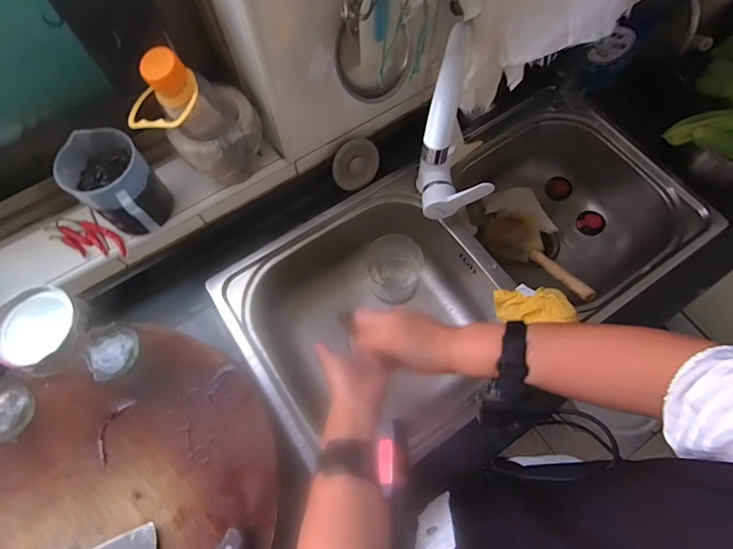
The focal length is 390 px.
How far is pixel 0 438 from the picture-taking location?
48.5 cm

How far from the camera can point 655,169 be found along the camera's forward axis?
71.6 centimetres

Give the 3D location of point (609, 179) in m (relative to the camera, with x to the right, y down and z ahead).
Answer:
(0.477, -0.187, 0.787)

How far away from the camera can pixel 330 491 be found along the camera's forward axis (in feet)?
1.233

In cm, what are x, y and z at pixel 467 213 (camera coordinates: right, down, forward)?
(20.8, -12.5, 82.2)

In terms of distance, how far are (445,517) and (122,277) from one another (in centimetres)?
53.8

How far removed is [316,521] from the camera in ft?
1.188

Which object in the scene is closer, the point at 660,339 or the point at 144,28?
the point at 660,339

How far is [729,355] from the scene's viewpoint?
30.4 centimetres

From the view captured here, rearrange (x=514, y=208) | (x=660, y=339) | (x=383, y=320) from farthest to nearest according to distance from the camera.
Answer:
(x=514, y=208), (x=383, y=320), (x=660, y=339)

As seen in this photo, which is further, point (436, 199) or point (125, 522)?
point (436, 199)

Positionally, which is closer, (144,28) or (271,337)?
(144,28)

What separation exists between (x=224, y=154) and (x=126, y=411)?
36.1 centimetres

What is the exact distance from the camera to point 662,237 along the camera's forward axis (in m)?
0.760

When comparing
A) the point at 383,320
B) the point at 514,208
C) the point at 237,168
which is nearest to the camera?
the point at 383,320

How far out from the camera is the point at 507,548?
279mm

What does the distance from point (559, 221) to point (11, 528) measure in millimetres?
1039

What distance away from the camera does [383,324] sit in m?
0.438

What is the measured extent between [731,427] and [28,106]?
3.118ft

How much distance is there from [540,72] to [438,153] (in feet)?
1.990

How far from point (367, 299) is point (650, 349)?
1.652ft

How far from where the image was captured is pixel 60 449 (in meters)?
0.491

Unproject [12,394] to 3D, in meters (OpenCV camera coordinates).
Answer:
(-0.460, 0.157, 0.502)
